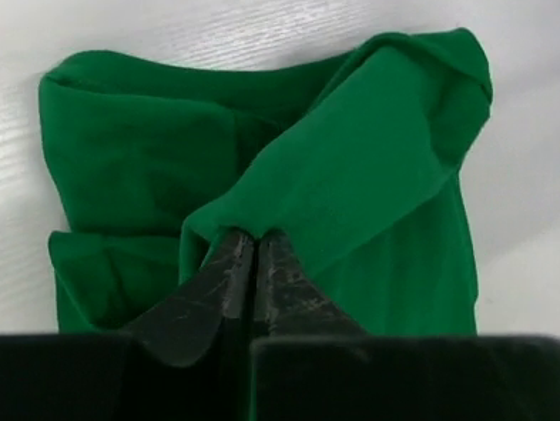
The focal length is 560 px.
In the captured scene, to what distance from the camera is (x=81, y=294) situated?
0.223m

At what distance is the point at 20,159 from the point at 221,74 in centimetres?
9.3

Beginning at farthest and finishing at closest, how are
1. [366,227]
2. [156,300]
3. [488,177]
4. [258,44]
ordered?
1. [488,177]
2. [258,44]
3. [366,227]
4. [156,300]

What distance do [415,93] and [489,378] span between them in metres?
0.192

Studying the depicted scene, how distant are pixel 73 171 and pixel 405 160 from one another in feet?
0.433

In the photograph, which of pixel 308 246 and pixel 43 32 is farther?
pixel 43 32

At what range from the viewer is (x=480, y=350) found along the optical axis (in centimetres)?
3.9

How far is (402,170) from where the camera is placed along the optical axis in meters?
0.207

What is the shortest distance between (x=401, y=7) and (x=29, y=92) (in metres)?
0.186

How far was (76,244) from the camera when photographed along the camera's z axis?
223mm

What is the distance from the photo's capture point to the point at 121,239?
8.99 inches

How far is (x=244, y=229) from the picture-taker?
5.89 inches

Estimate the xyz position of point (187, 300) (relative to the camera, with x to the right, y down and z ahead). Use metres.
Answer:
(-0.016, 0.015, 0.097)

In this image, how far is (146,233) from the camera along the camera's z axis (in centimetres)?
23.6

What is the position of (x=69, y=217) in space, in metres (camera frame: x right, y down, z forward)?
(-0.087, 0.003, 0.231)

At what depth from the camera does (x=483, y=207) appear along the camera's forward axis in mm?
328

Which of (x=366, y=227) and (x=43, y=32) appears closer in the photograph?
(x=366, y=227)

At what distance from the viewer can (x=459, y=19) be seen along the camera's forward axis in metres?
0.299

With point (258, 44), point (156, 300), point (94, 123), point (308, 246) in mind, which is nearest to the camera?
point (156, 300)

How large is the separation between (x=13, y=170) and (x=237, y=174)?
0.312ft

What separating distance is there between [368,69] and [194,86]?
7.8cm

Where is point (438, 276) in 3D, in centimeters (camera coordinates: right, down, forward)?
(7.7, 3.2, 27.5)
